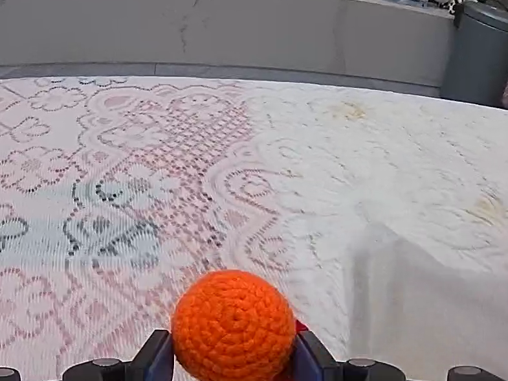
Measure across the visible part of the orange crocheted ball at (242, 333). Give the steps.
Actual size ≈ 3.8 cm
Edge pixels: (170, 317), (294, 345)
Size in pixels = √((294 − 170)² + (345 − 317)²) = 127 px
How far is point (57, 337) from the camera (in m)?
0.233
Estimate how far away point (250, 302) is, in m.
0.136
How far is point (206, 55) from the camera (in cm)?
156.1
